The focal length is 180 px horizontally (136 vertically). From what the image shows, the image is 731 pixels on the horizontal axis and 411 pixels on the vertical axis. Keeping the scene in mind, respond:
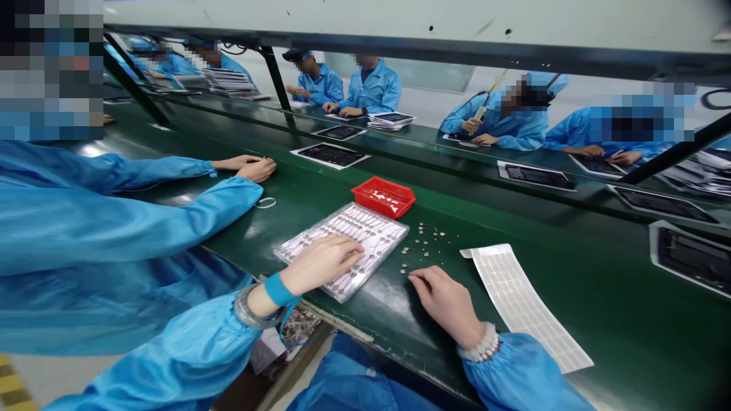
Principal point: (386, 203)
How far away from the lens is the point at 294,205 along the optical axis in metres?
0.496

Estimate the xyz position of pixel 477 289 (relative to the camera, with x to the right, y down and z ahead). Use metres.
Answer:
(0.172, 0.215, 0.335)

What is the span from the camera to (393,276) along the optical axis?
34.1cm

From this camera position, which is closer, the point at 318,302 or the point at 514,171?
the point at 318,302

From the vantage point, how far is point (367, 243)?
1.168ft

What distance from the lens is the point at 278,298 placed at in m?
0.207

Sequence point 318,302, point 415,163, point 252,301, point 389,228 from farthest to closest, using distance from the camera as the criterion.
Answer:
point 415,163 > point 389,228 > point 318,302 > point 252,301

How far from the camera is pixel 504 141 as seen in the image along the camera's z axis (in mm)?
1004

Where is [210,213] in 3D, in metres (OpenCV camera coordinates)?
(-0.364, 0.026, 0.367)

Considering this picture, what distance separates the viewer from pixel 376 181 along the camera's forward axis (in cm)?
51.0

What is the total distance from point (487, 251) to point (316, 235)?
1.168ft

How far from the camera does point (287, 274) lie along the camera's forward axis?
0.224m

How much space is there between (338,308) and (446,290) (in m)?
0.183

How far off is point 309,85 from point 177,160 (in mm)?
1532

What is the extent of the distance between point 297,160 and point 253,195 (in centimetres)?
28.2

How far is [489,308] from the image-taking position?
0.314 m

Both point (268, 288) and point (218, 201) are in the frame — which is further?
point (218, 201)

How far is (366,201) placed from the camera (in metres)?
0.440

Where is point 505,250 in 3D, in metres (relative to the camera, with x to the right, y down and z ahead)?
(0.252, 0.129, 0.373)

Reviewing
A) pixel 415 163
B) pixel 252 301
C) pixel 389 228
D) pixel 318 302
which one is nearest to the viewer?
pixel 252 301

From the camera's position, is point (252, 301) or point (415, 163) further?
point (415, 163)

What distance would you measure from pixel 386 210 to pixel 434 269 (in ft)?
0.647

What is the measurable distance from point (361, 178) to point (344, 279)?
44.7 cm
